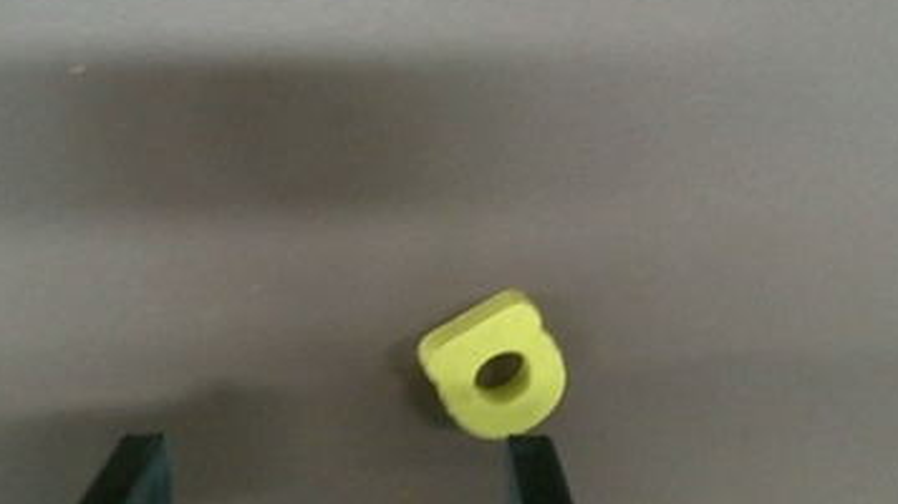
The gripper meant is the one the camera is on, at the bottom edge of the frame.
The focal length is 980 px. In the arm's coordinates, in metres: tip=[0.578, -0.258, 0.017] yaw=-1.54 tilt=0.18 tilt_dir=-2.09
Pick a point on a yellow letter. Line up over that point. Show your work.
Yellow letter: at (493, 361)
Spot straight below the gripper: (321, 403)
Offset right in the picture ~ 0.034 m
Offset up in the picture ~ 0.006 m
Picture right, in the arm's axes = (cos(yaw), sin(yaw)) = (cos(-1.54), sin(-1.54)) = (0.031, -1.000)
Picture up, in the arm's axes = (-sin(yaw), cos(yaw)) = (1.000, 0.031)
Move = offset right * picture right + offset up * picture up = 0.034 * (0.031, -1.000) + 0.006 * (1.000, 0.031) = (0.007, -0.034) m
New position = tip + move = (0.578, -0.258) + (0.007, -0.034) = (0.585, -0.292) m
Length of the move = sqrt(0.007**2 + (-0.034)**2) = 0.035 m
Lined up before moving (within 0.02 m)? 0.035 >= 0.02, so no
